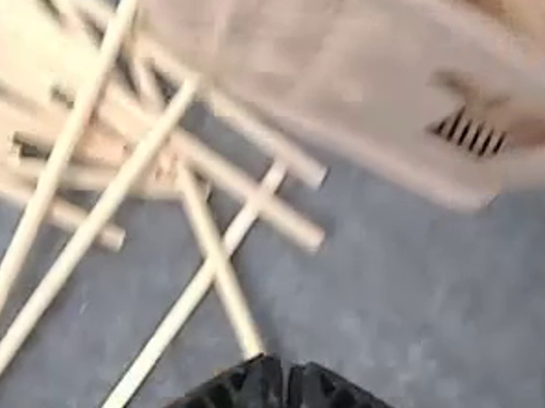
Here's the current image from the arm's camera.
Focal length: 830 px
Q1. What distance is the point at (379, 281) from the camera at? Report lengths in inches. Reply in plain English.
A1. 11.8 inches.

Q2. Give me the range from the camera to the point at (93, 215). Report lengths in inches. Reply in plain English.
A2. Depth: 11.3 inches.

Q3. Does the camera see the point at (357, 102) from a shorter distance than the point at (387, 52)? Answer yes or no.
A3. no

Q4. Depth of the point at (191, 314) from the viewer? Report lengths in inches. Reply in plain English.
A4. That's 11.4 inches.

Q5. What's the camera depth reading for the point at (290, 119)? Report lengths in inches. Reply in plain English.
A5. I'd estimate 11.7 inches.

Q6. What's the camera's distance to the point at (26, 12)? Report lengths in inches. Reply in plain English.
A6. I'd say 11.3 inches.

